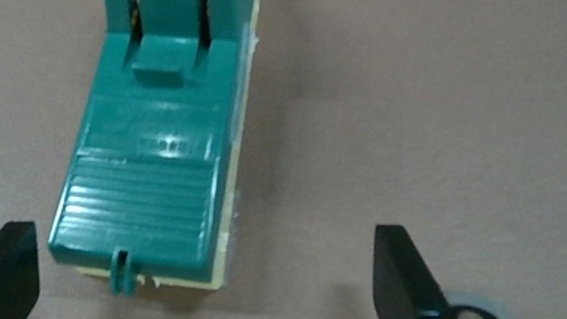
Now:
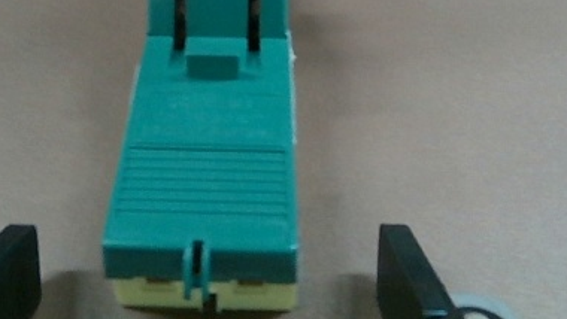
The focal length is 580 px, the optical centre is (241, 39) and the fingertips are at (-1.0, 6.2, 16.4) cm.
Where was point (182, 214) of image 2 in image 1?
[114, 224]
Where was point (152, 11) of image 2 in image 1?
[110, 11]
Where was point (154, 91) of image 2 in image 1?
[105, 97]
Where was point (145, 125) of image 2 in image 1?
[93, 134]
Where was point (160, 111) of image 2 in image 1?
[108, 119]
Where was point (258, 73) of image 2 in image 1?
[202, 81]
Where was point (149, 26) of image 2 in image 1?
[109, 23]
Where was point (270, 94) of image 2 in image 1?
[209, 105]
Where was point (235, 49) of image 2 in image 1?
[183, 53]
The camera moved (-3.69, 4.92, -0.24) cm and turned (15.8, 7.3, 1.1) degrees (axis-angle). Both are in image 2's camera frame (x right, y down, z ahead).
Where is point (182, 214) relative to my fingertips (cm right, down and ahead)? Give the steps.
Same point in image 1: (114, 224)
Lens distortion: small
Without the rotation = (114, 224) rotated by (-15.8, -7.3, -1.1) degrees = (14, 439)
Disparity in y = 439 - 214 = 225 px
Pixels from centre = 439 - 39 = 400 px
Depth = (focal length * move down - pixels from centre * move ahead) / disparity = (580 * 4.92 - 400 * (-0.24)) / 225 = (2853.6 - (-96)) / 225 = 2949.6 / 225 = 13.1 cm
Right of the camera = (x - centre x) * depth / focal length = (182 - 241) * 13.1 / 580 = -1.3 cm
Down from the camera = (y - centre y) * depth / focal length = (214 - 39) * 13.1 / 580 = 4.0 cm
Offset = (right, down, depth) - fingertips = (-1.3, 4.0, 13.1) - (-1.0, 6.2, 16.4) = (-0.3, -2.2, -3.3) cm
Between the fingers? no
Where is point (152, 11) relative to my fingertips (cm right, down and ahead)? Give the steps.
Same point in image 1: (110, 11)
Lens distortion: small
Without the rotation = (110, 11) rotated by (-15.8, -7.3, -1.1) degrees = (26, 179)
Disparity in y = 179 - 11 = 168 px
Pixels from centre = 179 - 39 = 140 px
Depth = (focal length * move down - pixels from centre * move ahead) / disparity = (580 * 4.92 - 140 * (-0.24)) / 168 = (2853.6 - (-33.6)) / 168 = 2887.2 / 168 = 17.2 cm
Right of the camera = (x - centre x) * depth / focal length = (152 - 241) * 17.2 / 580 = -2.6 cm
Down from the camera = (y - centre y) * depth / focal length = (11 - 39) * 17.2 / 580 = -0.8 cm
Offset = (right, down, depth) - fingertips = (-2.6, -0.8, 17.2) - (-1.0, 6.2, 16.4) = (-1.6, -7.0, 0.8) cm
Between the fingers? no
